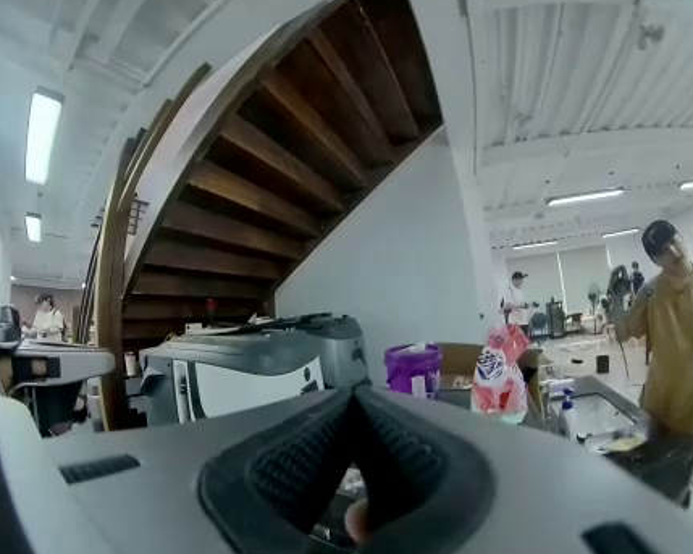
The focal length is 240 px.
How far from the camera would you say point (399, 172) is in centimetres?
175.1

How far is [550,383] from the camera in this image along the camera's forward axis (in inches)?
32.23

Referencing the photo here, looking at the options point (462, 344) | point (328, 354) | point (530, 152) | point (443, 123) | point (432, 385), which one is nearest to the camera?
point (432, 385)

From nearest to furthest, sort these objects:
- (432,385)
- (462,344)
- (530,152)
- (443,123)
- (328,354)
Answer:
(432,385), (462,344), (328,354), (443,123), (530,152)

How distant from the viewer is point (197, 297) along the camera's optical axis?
70.56 inches

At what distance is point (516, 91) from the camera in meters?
1.269

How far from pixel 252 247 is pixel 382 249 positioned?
0.921 m

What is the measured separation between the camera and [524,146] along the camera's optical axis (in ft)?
5.975

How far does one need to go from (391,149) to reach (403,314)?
1.244 metres

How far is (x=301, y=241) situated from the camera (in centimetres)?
205.0

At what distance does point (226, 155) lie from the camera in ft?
3.508

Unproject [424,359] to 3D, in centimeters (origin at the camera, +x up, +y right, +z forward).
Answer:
(-21.6, 20.1, 60.0)

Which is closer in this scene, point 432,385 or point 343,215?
point 432,385

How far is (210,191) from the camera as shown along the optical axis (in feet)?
3.553

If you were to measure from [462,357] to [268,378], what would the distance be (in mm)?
910

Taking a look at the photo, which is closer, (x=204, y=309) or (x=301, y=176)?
(x=301, y=176)

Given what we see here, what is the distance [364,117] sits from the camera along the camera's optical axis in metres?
1.254

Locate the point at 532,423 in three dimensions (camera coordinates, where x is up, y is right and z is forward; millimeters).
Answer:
(-332, 410, 412)

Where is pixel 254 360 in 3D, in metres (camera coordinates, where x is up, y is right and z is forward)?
(-0.260, -0.285, 0.709)

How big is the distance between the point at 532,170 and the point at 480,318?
2079mm

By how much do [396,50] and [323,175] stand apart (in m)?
0.902

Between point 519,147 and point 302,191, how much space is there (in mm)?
2069

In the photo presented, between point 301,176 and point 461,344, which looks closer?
point 461,344
